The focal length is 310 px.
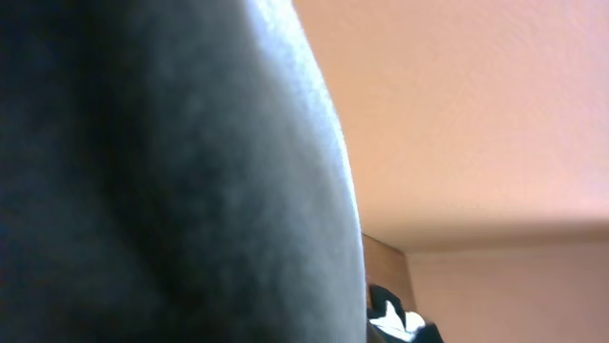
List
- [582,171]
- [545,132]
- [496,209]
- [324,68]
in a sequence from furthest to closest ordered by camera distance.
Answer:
[496,209] → [582,171] → [545,132] → [324,68]

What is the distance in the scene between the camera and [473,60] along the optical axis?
0.961ft

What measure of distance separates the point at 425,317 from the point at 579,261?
1.406 ft

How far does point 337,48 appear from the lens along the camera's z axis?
0.922 ft

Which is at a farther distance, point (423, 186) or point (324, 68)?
point (423, 186)

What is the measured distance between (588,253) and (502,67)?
2.572 ft

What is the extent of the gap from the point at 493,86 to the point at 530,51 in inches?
1.84

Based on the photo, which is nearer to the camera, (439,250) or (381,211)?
(381,211)

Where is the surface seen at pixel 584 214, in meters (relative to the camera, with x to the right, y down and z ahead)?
(0.585, 0.089, 0.638)

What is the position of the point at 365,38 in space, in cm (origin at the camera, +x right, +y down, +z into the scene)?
(5.4, -11.8, 27.2)

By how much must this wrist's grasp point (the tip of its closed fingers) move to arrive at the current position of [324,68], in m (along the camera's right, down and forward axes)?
(0.020, -0.136, 0.207)

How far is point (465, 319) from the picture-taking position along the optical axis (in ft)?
2.880

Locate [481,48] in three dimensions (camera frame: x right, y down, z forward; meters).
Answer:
(0.161, -0.114, 0.280)

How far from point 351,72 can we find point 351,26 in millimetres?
55

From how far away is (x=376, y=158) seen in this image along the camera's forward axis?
1.526 ft

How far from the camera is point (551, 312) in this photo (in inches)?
30.94

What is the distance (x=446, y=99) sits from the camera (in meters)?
0.344

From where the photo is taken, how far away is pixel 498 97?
0.340m

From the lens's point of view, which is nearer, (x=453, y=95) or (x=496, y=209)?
(x=453, y=95)

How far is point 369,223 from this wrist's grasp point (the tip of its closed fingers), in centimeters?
67.6

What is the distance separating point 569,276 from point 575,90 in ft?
2.315

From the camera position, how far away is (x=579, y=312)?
0.760m

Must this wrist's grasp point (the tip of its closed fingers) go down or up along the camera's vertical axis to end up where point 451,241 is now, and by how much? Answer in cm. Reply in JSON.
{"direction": "down", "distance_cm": 15.9}

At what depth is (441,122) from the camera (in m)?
0.383

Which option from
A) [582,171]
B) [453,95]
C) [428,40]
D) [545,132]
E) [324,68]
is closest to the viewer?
[428,40]

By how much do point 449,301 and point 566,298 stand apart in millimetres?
280
